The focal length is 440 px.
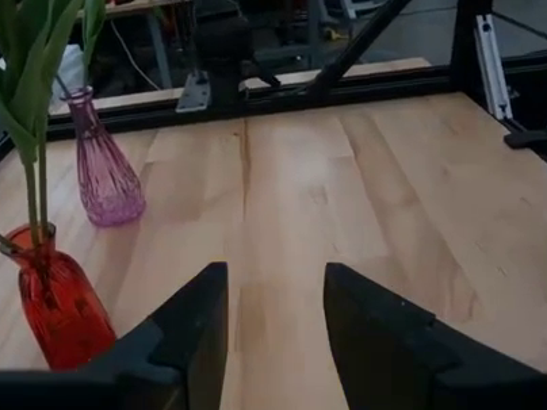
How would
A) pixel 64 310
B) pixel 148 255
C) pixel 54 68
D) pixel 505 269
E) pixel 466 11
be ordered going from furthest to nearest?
pixel 466 11, pixel 148 255, pixel 505 269, pixel 64 310, pixel 54 68

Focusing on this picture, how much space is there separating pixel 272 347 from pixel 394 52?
321.2 centimetres

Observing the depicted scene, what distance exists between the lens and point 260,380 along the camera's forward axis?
30.6 cm

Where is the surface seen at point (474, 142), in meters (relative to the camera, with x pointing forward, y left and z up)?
(0.557, -0.246, 0.076)

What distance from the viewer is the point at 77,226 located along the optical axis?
0.49m

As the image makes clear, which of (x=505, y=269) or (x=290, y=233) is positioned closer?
(x=505, y=269)

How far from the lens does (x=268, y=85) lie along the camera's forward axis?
0.73m

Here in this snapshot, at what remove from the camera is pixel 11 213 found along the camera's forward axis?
525 millimetres

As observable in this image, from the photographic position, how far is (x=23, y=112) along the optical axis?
0.712 feet

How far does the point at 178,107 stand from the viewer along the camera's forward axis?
70.3 centimetres

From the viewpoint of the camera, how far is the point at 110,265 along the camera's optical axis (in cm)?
42.6

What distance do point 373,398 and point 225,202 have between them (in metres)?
0.43

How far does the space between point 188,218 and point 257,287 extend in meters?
0.14

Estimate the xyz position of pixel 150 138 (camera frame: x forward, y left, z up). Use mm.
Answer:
(672, 191, 103)

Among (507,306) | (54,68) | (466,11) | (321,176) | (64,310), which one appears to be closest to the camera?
(54,68)

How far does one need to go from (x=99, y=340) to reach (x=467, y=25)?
0.63 m

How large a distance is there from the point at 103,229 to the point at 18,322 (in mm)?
137

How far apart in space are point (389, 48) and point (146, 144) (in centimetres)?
302.1

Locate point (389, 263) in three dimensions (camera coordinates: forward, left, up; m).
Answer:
(0.393, -0.101, -0.051)

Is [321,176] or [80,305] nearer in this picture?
[80,305]

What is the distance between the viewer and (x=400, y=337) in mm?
69

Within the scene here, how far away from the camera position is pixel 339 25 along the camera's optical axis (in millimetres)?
3092

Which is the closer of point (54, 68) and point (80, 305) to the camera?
point (54, 68)
